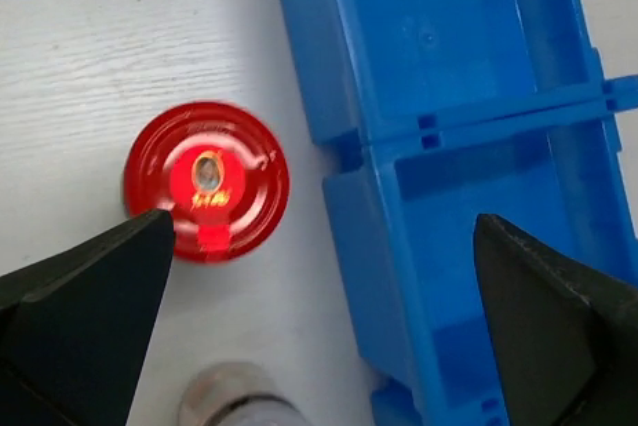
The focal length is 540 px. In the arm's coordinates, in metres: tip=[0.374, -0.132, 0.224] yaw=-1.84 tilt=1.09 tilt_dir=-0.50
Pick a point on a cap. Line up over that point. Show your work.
Cap: at (207, 164)
Where the gripper would land: (251, 232)
Error right in the picture ~ -0.019 m
Error up in the picture ~ 0.026 m
Picture right, in the arm's axes = (cos(yaw), sin(yaw)) = (cos(-1.84), sin(-1.84)) = (-0.266, -0.964)
Picture up, in the arm's axes = (-sin(yaw), cos(yaw)) = (0.964, -0.266)
Move = error right * picture right + error up * picture up = -0.019 * (-0.266, -0.964) + 0.026 * (0.964, -0.266) = (0.030, 0.011) m
New position = tip + move = (0.374, -0.132) + (0.030, 0.011) = (0.404, -0.121) m
Distance to move = sqrt(0.030**2 + 0.011**2) = 0.032 m
Lined up already (within 0.02 m)? 0.032 >= 0.02, so no
